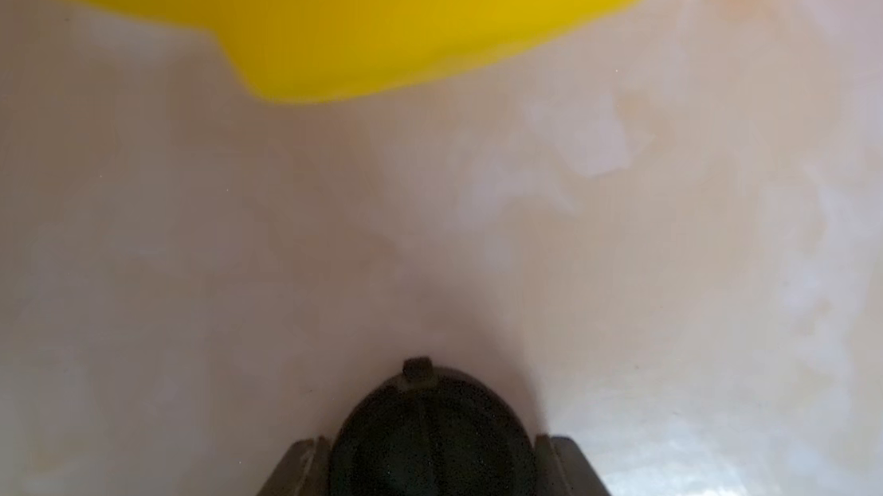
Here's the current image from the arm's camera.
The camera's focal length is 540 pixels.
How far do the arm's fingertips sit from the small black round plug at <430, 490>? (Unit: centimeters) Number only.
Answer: 0.3
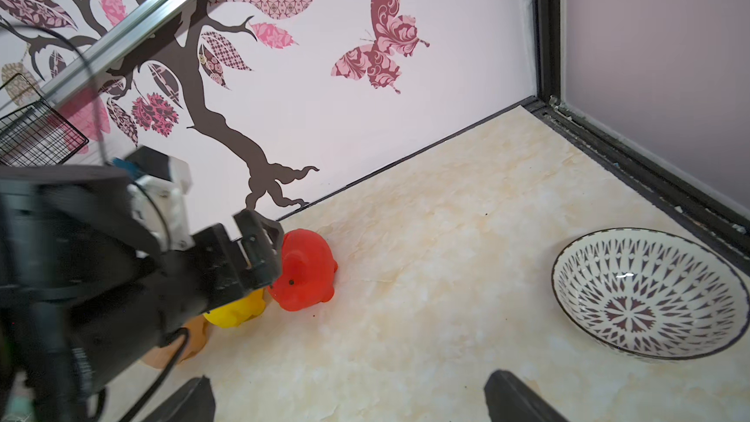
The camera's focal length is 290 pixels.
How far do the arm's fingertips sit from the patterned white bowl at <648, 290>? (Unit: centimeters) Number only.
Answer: 32.9
